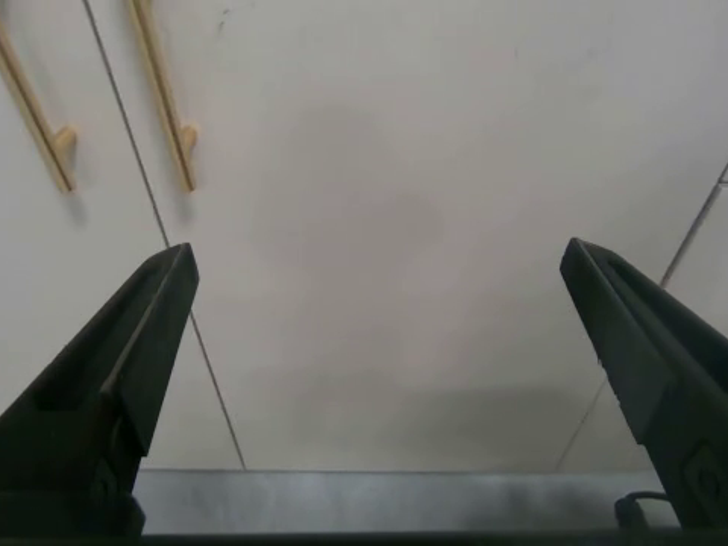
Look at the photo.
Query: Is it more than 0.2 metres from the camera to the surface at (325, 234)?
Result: yep
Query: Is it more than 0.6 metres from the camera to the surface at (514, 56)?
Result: nope
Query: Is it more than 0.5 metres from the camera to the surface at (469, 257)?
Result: nope
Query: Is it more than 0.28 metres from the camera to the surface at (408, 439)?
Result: yep
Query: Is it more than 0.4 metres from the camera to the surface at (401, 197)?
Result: nope
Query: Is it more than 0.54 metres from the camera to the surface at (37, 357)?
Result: nope
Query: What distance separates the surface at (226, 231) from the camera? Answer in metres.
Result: 0.332
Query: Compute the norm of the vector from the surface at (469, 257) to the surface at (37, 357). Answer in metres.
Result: 0.392
